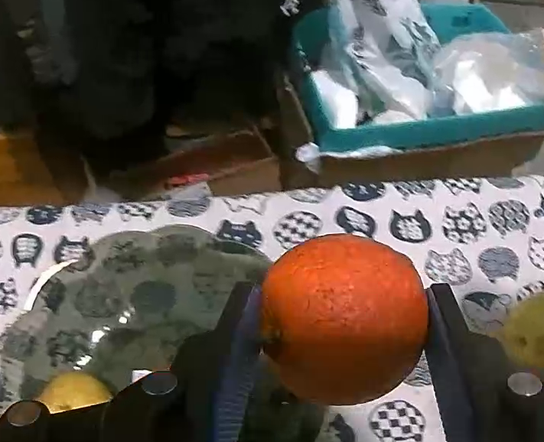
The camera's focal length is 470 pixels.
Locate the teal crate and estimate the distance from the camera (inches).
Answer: 422,125, 20.5 inches
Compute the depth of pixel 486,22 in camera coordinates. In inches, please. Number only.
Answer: 26.5
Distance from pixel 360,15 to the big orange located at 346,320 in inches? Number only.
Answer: 19.9
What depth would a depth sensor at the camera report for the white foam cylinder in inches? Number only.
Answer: not in the image
